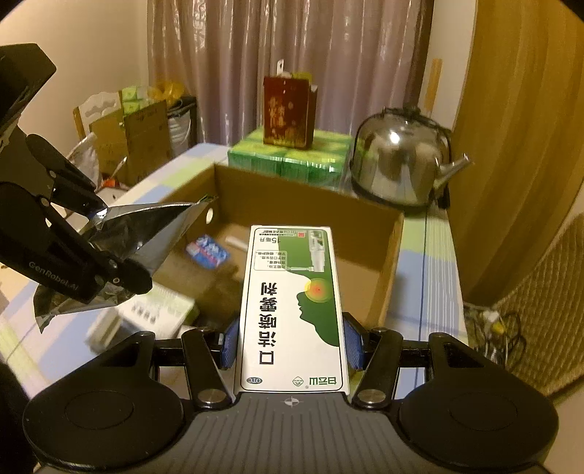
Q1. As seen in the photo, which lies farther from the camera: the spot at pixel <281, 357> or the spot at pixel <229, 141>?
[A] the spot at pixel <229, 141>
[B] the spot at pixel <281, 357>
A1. A

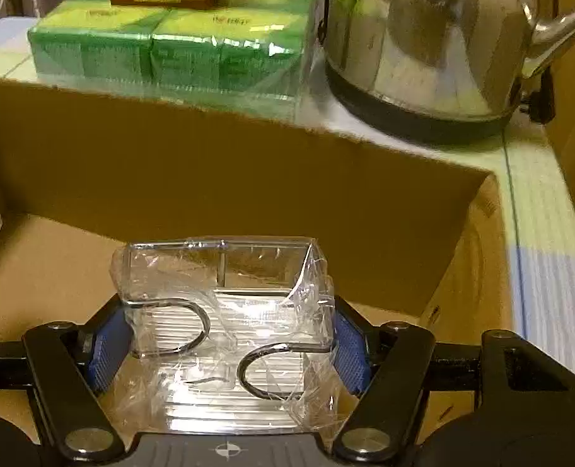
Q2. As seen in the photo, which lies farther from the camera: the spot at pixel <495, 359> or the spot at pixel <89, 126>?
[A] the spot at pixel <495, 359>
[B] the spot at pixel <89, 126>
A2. B

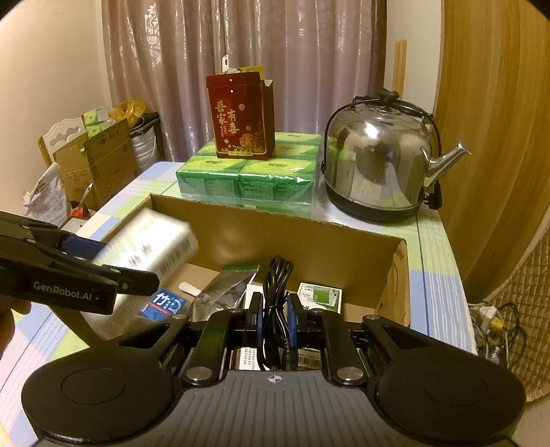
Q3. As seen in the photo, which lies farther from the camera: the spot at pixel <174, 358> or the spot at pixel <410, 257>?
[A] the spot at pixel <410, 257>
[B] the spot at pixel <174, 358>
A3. A

